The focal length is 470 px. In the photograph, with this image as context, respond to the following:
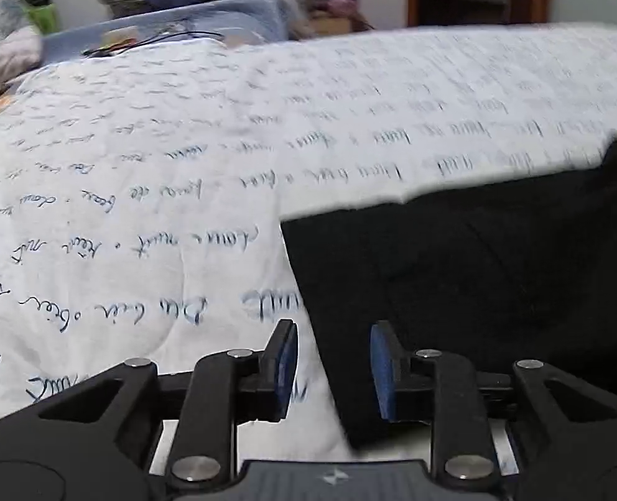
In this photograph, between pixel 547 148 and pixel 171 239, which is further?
pixel 547 148

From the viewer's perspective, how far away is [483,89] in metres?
0.536

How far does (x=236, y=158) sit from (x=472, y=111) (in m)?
0.264

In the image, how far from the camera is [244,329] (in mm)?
257

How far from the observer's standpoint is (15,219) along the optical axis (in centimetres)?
37.1

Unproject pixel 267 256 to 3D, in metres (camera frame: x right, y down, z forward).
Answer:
(-0.027, 0.004, 0.307)

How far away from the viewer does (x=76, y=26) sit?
2417 millimetres

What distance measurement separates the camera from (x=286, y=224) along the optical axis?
12.82 inches

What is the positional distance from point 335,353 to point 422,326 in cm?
4.9

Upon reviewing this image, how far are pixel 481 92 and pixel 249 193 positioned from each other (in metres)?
0.338

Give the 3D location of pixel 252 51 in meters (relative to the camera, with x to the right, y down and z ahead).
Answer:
(-0.099, -0.336, 0.743)

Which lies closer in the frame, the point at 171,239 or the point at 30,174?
the point at 171,239

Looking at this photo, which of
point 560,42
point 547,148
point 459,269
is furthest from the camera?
point 560,42

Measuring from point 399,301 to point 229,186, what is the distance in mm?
185

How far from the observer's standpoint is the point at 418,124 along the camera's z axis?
457 mm

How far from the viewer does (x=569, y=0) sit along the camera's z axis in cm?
144.4

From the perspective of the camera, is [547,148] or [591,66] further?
[591,66]

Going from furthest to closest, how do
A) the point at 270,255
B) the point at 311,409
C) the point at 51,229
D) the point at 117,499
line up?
the point at 51,229 → the point at 270,255 → the point at 311,409 → the point at 117,499

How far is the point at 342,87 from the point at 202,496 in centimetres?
56.1

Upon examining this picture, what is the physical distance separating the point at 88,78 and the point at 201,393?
81.3cm

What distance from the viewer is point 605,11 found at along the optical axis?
1.219 metres

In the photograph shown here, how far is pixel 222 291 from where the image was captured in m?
0.283

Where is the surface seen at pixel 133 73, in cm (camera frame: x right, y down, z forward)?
(-30.1, -29.5, 71.4)
